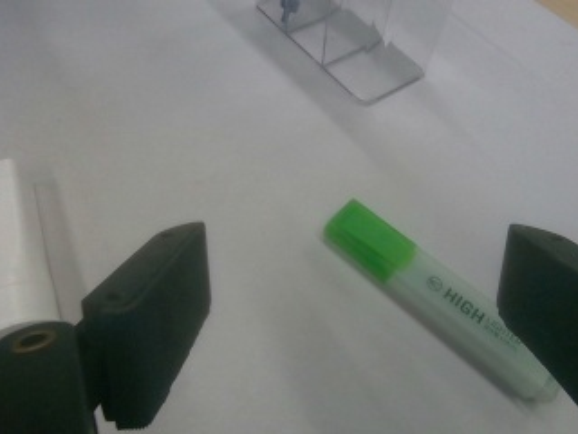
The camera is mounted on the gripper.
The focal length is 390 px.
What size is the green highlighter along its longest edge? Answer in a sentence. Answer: It comes to about 12.2 centimeters.
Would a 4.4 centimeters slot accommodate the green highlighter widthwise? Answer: yep
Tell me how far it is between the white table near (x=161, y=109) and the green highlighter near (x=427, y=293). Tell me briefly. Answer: Roughly 18.2 centimeters.
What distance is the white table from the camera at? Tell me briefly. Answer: 23.3 centimeters or so.
